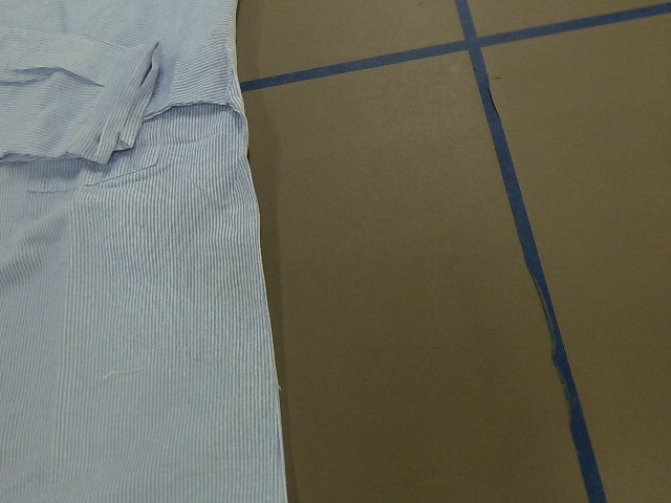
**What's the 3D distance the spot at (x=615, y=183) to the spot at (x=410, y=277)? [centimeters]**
Approx. 16.0 cm

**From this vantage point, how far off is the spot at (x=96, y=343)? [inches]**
Approx. 13.6 in

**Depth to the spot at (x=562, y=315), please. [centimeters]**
Approx. 31.7 cm

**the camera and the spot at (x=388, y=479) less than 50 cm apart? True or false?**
True

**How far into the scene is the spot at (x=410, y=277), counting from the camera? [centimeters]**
Approx. 33.7 cm

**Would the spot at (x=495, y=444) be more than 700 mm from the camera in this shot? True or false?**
False

